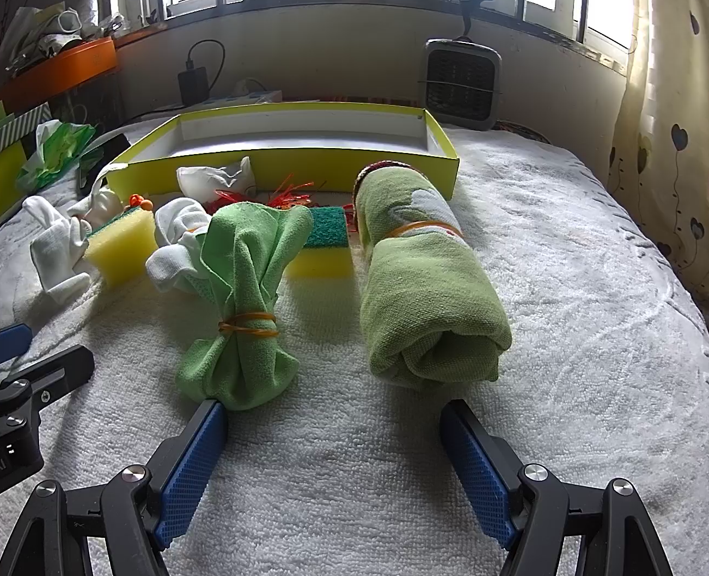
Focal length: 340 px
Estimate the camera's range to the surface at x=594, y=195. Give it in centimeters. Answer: approx. 29.5 cm
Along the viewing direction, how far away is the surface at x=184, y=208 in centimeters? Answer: approx. 16.4 cm
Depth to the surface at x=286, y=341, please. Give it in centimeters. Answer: approx. 13.8 cm
